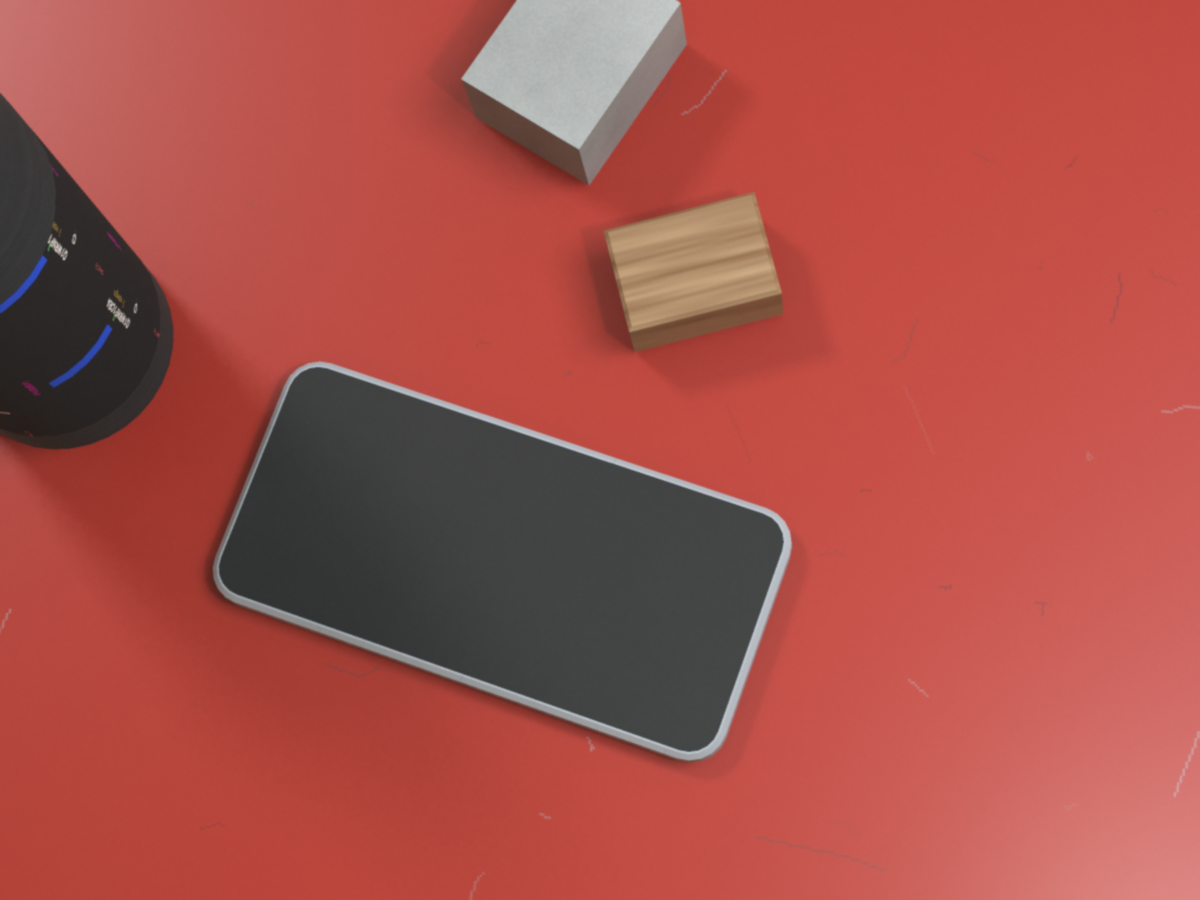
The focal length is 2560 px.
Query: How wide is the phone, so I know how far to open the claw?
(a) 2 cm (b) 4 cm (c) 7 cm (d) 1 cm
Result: (c)
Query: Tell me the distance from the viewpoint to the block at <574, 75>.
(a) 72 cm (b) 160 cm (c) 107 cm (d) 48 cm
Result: (a)
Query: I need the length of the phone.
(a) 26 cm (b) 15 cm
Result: (b)
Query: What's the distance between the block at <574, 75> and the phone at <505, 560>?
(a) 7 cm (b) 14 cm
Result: (b)
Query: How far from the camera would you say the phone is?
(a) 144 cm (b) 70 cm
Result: (b)
